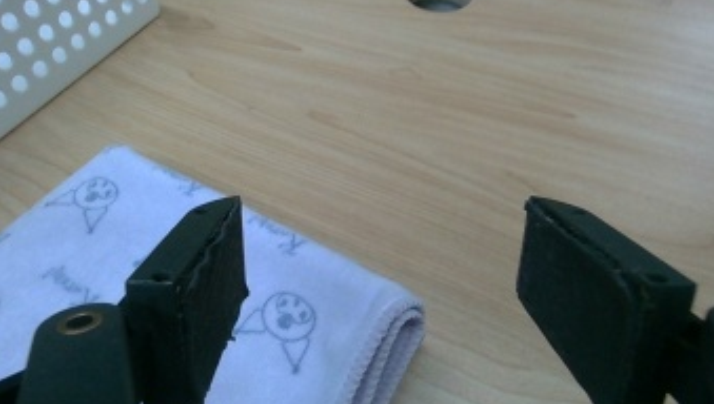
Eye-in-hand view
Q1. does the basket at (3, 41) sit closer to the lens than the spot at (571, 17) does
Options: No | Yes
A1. Yes

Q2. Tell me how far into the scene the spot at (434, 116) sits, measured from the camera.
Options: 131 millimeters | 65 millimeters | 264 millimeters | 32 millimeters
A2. 264 millimeters

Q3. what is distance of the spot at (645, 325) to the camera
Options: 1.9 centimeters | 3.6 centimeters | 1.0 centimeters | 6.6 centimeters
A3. 6.6 centimeters

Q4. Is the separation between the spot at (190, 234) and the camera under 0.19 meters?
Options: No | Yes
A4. Yes

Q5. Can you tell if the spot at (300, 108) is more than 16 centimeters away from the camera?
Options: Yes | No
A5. Yes

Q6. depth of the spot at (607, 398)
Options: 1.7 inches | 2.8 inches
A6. 2.8 inches

